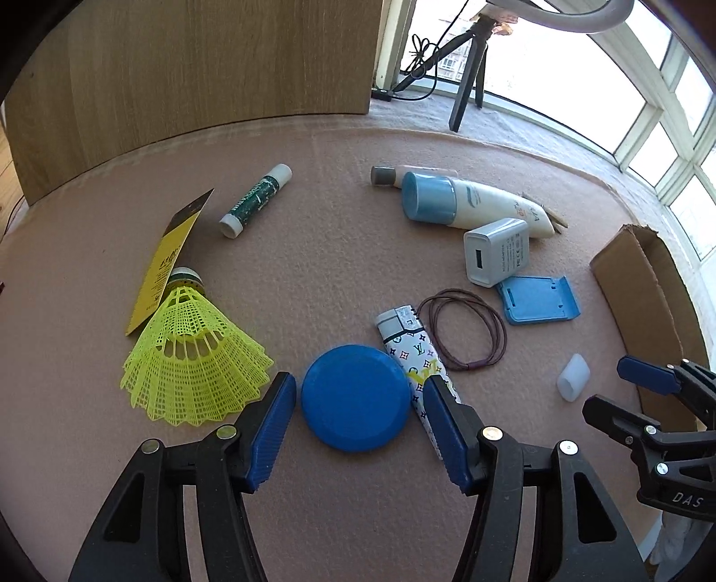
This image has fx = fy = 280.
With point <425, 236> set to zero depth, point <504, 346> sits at -3 cm.
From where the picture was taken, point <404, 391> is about 12 cm away.
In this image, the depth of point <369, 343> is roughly 14 cm.
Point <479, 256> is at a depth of 16 cm.
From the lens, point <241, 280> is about 15 cm away.
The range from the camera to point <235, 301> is 14 cm.
